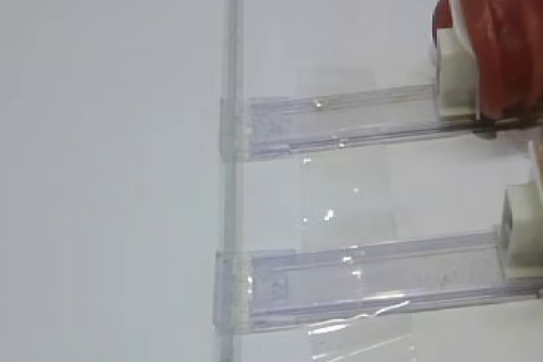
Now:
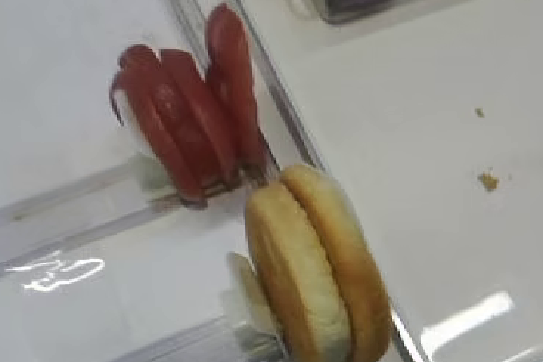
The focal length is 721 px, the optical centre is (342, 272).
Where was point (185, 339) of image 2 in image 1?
[447, 245]
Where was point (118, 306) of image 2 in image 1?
[389, 202]
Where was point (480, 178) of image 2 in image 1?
out of view
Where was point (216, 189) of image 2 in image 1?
[509, 122]
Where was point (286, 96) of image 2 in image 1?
out of view
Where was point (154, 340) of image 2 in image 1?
[416, 239]
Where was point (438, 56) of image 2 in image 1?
out of view
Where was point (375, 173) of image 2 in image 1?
out of view
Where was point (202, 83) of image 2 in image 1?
out of view
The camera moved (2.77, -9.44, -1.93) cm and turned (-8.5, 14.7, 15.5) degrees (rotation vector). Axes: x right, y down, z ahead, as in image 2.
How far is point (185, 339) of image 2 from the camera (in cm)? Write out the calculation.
Same point in image 1: (447, 245)
Lens distortion: small
Corrected for the turn = (447, 245) rotated by (8.5, -14.7, -15.5) degrees = (237, 135)
Disparity in y = 135 - 339 = -204 px
Pixels from centre = 135 - 272 = -137 px
Depth = (focal length · move down - pixels from centre · move ahead) / disparity = (721 · (-9.44) - (-137) · (-1.93)) / (-204) = (-6806.24 - 264.41) / (-204) = -7070.65 / (-204) = 34.7 cm
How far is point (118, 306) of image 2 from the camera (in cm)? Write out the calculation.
Same point in image 1: (389, 202)
Lens distortion: small
Corrected for the turn = (389, 202) rotated by (8.5, -14.7, -15.5) degrees = (166, 105)
Disparity in y = 105 - 306 = -201 px
Pixels from centre = 105 - 272 = -167 px
Depth = (focal length · move down - pixels from centre · move ahead) / disparity = (721 · (-9.44) - (-167) · (-1.93)) / (-201) = (-6806.24 - 322.31) / (-201) = -7128.55 / (-201) = 35.5 cm
